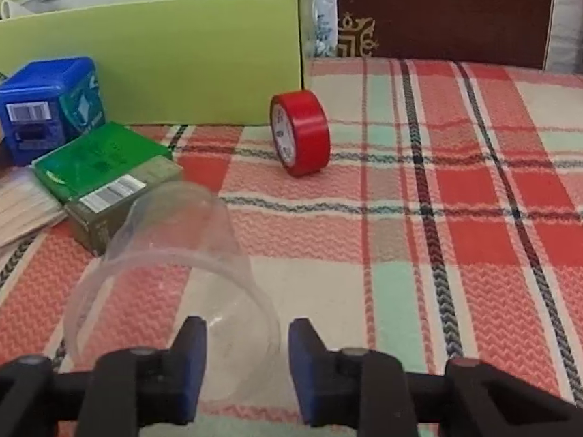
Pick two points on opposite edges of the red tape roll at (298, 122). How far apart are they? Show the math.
Physical span ~ 4.6 cm
Edges: (292, 92), (309, 173)
Span in pixels = sqrt((309 - 292)**2 + (173 - 92)**2) = 83 px
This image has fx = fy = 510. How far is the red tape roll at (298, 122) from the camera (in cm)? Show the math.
Depth = focal length * physical span / span in pixels = 510 * 4.6 / 83 = 28.3 cm
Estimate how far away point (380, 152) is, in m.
0.305
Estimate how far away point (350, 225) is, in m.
0.251
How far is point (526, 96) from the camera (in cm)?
34.7
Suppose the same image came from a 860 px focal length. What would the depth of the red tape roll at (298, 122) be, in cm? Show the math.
Depth = focal length * physical span / span in pixels = 860 * 4.6 / 83 = 47.7 cm
